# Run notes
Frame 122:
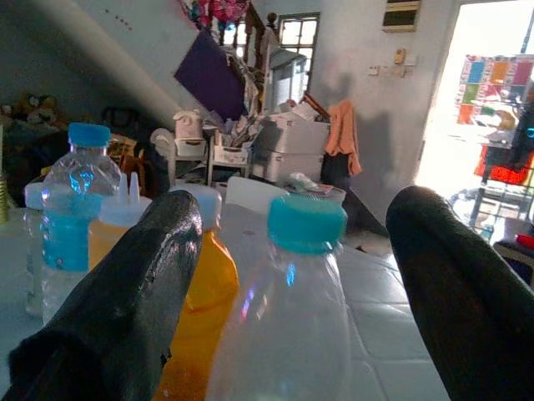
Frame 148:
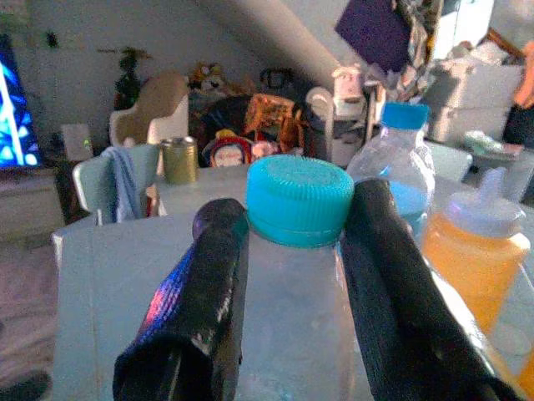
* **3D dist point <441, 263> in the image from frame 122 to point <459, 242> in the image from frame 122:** 0.006m
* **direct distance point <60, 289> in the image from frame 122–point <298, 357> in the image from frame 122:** 0.250m
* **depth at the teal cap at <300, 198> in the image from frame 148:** 0.089m
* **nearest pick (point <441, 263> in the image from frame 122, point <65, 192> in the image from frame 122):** Point <441, 263> in the image from frame 122
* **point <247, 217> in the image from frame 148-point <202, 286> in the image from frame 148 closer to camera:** Point <202, 286> in the image from frame 148
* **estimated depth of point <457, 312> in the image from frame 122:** 0.067m
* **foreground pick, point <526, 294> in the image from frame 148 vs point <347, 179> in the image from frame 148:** Point <347, 179> in the image from frame 148
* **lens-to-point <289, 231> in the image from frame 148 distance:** 0.092m
